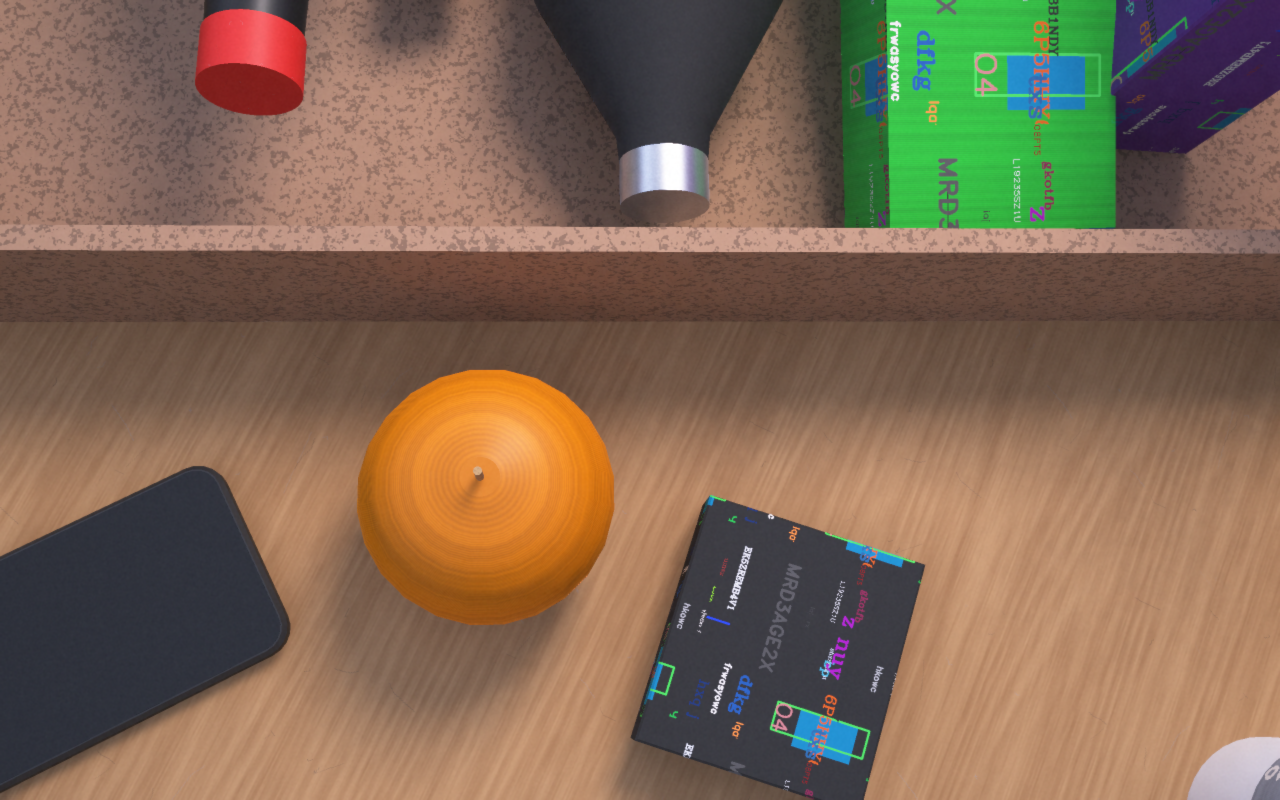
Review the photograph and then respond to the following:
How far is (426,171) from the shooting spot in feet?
1.521

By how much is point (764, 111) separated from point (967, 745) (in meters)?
0.242

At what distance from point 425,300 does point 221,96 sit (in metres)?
0.097

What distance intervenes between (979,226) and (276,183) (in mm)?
251

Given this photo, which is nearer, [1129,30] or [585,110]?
[1129,30]

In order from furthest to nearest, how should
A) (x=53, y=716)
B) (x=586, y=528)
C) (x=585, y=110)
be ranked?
(x=585, y=110) → (x=53, y=716) → (x=586, y=528)

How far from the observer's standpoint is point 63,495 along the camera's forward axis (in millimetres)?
432

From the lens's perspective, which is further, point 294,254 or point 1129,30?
point 1129,30

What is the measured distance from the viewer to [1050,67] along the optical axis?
426 mm

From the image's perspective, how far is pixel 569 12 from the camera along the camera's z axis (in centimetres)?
41.6

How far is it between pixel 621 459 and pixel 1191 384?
0.701ft

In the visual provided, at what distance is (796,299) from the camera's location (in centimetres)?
43.6

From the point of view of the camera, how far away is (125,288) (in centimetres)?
41.1

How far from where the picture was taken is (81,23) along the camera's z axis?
46.9cm

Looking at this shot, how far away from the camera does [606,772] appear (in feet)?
1.386

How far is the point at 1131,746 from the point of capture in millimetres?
435

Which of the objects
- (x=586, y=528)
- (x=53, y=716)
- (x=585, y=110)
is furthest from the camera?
(x=585, y=110)

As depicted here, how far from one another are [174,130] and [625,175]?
17.5 centimetres

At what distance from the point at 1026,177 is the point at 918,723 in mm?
191

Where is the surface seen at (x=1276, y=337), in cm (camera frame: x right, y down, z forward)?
(23.9, -2.3, 47.2)

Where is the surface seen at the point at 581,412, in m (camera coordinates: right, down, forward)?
(-0.019, 0.004, 0.400)

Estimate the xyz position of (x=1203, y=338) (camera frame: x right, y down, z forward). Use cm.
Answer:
(21.1, -2.3, 47.0)

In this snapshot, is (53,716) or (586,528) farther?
(53,716)
